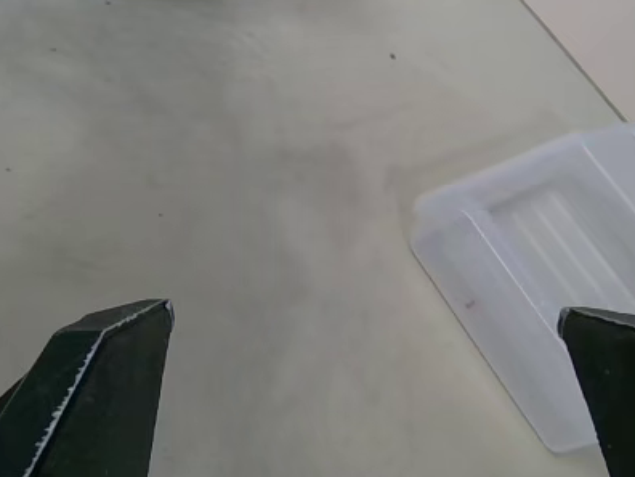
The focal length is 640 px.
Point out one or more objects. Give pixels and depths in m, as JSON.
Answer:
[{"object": "box", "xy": [597, 278], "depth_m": 0.264}]

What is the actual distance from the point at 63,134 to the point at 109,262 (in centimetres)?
5.4

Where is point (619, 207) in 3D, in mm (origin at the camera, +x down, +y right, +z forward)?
(-14, 135, 282)

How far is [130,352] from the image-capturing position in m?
0.084

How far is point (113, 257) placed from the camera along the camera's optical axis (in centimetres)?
20.6

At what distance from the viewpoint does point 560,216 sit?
27.5 centimetres

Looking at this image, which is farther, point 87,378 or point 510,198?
point 510,198

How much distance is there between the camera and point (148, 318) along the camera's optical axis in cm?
9.3

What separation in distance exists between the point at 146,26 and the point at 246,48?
0.042 m

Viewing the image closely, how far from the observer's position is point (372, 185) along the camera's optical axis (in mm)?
256

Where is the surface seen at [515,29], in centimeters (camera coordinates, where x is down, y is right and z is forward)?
(-11.2, 10.6, 34.1)

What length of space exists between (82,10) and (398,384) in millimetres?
191

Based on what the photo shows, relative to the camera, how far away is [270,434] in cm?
19.3

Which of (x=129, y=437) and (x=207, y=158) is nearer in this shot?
(x=129, y=437)

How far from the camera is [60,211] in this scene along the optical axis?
20.9cm

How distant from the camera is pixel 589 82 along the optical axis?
0.338 metres

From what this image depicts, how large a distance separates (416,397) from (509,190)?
10.6 centimetres
